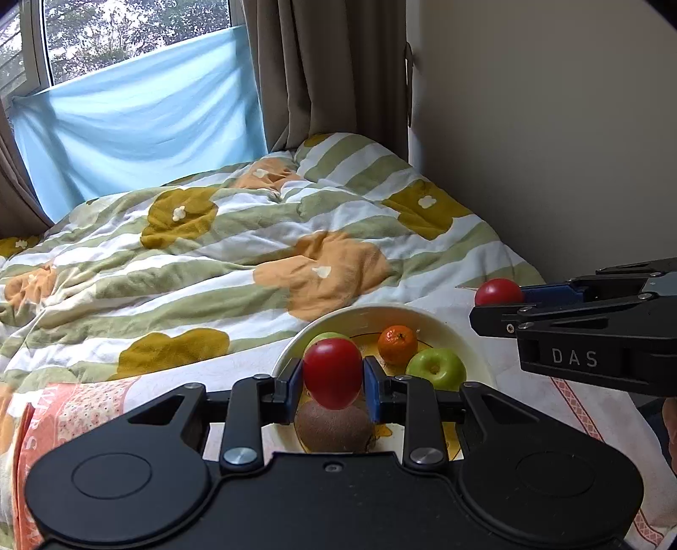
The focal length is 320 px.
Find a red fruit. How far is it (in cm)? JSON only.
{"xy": [334, 372], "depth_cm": 14.0}
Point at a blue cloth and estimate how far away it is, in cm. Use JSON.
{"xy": [139, 122], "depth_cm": 101.5}
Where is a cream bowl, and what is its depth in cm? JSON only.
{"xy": [440, 325], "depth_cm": 29.9}
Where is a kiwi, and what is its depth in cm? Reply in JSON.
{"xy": [334, 427], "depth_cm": 22.5}
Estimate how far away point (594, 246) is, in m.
0.598
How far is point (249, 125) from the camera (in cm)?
121.9
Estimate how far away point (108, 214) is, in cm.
86.1
